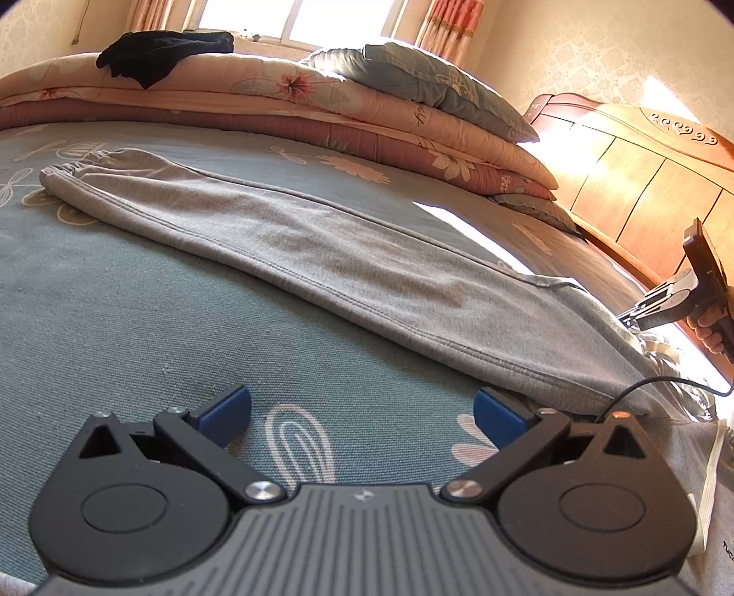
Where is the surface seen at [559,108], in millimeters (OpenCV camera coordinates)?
(957, -978, 1256)

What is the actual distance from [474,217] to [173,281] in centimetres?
56.1

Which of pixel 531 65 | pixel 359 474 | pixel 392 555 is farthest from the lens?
pixel 531 65

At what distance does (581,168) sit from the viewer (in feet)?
3.566

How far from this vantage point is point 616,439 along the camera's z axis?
73 mm

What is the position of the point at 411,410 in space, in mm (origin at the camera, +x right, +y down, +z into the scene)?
(26, 55, 179)

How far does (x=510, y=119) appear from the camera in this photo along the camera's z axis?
0.871 m

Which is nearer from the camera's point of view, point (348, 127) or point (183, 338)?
point (183, 338)

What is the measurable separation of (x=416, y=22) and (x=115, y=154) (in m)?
2.413

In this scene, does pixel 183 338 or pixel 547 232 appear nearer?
pixel 183 338

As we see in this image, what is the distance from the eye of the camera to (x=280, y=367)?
172 mm

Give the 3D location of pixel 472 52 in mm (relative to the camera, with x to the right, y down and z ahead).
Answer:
(799, -1886, 1896)

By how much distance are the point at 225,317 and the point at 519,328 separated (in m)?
0.243

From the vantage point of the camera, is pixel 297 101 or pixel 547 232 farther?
pixel 547 232

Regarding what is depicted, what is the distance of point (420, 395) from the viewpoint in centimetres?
19.1

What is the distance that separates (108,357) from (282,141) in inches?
27.41

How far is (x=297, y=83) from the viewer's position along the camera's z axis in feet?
2.172

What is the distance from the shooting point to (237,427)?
123 millimetres

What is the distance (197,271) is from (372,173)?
0.526 meters

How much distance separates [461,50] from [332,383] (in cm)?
252.5

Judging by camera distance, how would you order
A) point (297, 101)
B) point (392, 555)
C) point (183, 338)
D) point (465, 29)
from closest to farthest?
point (392, 555), point (183, 338), point (297, 101), point (465, 29)

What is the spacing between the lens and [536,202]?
99.4cm

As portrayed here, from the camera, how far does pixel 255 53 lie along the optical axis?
1723mm
